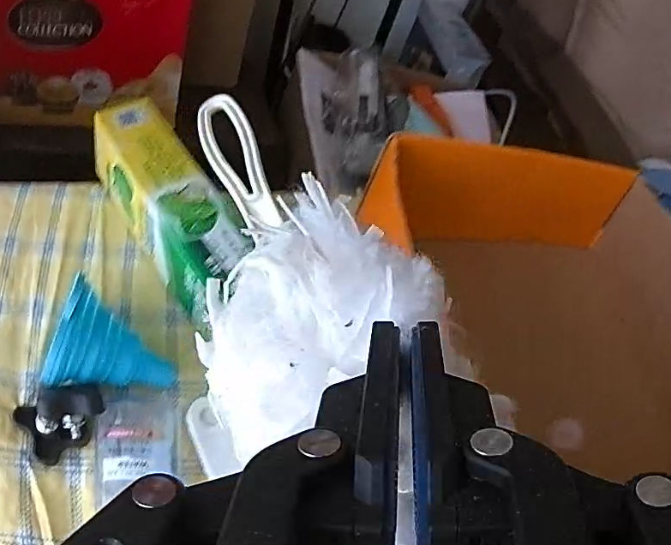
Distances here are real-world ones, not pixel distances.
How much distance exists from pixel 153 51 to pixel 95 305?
1.361 feet

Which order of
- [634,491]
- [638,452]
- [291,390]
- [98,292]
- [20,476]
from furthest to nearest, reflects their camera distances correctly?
[638,452], [98,292], [20,476], [291,390], [634,491]

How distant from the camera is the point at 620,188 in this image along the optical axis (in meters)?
0.410

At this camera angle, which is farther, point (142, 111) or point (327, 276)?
point (142, 111)

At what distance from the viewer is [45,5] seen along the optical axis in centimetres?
46.5

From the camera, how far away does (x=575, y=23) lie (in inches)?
32.88

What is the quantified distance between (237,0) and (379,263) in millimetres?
620

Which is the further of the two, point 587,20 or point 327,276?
point 587,20

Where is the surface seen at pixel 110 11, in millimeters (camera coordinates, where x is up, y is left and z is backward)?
(277, 259, -500)

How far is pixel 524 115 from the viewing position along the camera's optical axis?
2.616ft

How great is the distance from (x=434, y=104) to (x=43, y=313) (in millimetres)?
694

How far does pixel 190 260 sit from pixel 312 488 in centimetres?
21.8

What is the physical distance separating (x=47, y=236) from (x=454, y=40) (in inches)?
33.75

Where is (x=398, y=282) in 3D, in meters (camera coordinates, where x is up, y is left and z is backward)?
(-0.003, -0.016, -0.136)

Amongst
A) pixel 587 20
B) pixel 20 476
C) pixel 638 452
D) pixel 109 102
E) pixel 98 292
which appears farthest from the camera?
pixel 587 20

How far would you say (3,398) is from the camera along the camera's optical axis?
0.255 m

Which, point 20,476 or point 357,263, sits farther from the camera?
point 20,476

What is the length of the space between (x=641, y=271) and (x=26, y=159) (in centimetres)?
69.2

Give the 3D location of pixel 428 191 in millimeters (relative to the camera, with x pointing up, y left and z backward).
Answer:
(58, -66, -373)

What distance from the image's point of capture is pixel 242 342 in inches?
5.67

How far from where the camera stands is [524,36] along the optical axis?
836mm

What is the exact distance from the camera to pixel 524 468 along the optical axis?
7.3cm

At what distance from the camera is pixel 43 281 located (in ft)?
0.993
